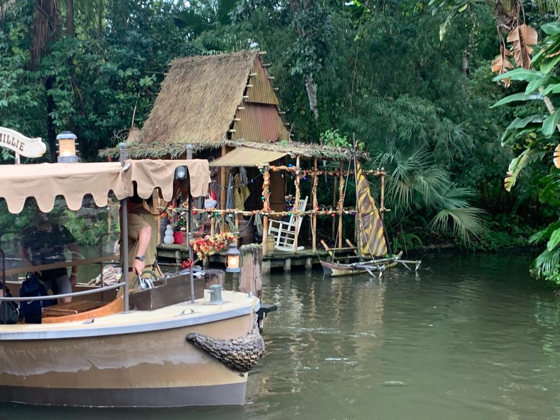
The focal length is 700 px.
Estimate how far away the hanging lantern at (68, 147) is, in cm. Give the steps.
Edge pixels: (66, 131), (68, 163)
Real size ≈ 38.4 cm
Size in the image = √((68 − 66)² + (163 − 131)²) = 32 px
Distance from the camera = focal length × real size / size in the image = 700 × 38.4 / 32 = 840.0 cm
